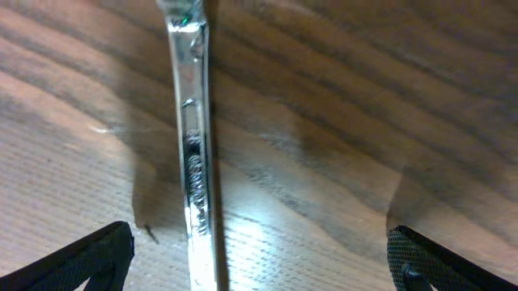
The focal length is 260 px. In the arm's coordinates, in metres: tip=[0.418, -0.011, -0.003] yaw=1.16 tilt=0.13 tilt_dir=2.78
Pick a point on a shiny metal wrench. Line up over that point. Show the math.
Shiny metal wrench: pixel (194, 162)
Spot straight below the gripper: (258, 224)
Error right in the picture ≈ -0.022 m
Error up in the picture ≈ 0.028 m
Picture right, in the arm's axes = (cos(yaw), sin(yaw)) = (cos(1.16), sin(1.16)) = (0.399, 0.917)
Picture up, in the arm's axes = (-sin(yaw), cos(yaw)) = (-0.917, 0.399)
Move = error right * picture right + error up * picture up = -0.022 * (0.399, 0.917) + 0.028 * (-0.917, 0.399) = (-0.034, -0.009) m
Target = tip + move = (0.418, -0.011) + (-0.034, -0.009) = (0.384, -0.020) m
Length of the move = sqrt((-0.034)^2 + (-0.009)^2) = 0.035 m
Lined up before moving (within 0.02 m)? 0.035 >= 0.02, so no
